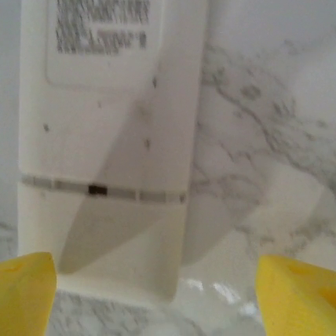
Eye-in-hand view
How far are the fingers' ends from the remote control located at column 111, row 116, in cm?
Roughly 4.8 cm.
